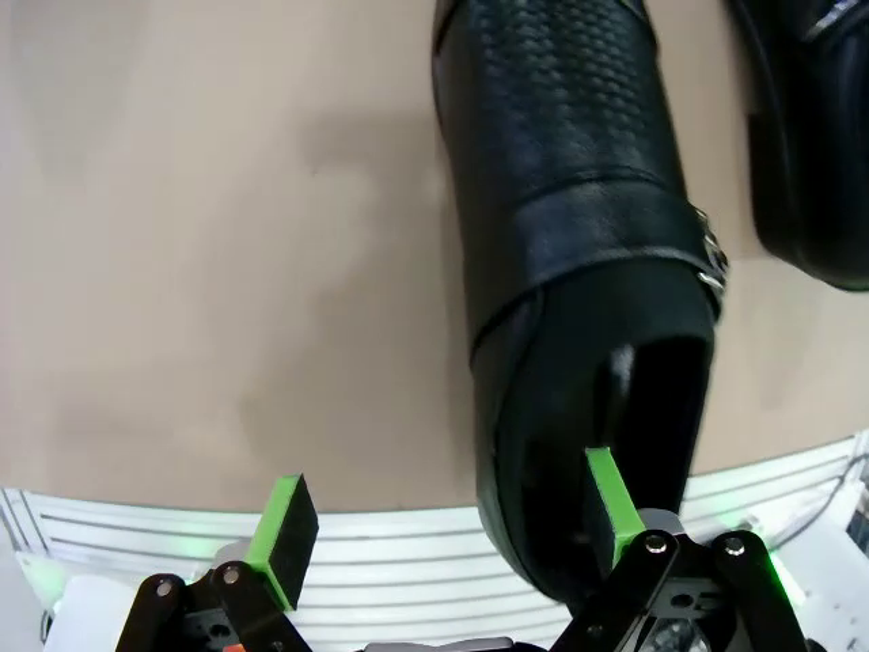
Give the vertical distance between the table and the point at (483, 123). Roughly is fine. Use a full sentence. The point at (483, 123) is 5 cm above the table.
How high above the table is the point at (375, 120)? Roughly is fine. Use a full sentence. The point at (375, 120) is 0 cm above the table.
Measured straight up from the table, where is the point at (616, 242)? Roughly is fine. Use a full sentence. Relative to the table, the height of the point at (616, 242) is 8 cm.
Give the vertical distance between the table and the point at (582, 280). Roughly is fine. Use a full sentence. Measured up from the table, the point at (582, 280) is at 9 cm.
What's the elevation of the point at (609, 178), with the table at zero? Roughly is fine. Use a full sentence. Measured up from the table, the point at (609, 178) is at 7 cm.
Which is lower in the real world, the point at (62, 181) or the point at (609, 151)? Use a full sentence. The one that's lower is the point at (62, 181).
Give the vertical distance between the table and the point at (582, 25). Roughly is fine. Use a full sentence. The point at (582, 25) is 5 cm above the table.
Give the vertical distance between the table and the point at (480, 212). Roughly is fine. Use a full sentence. Relative to the table, the height of the point at (480, 212) is 5 cm.
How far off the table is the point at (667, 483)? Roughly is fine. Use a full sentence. The point at (667, 483) is 8 cm above the table.
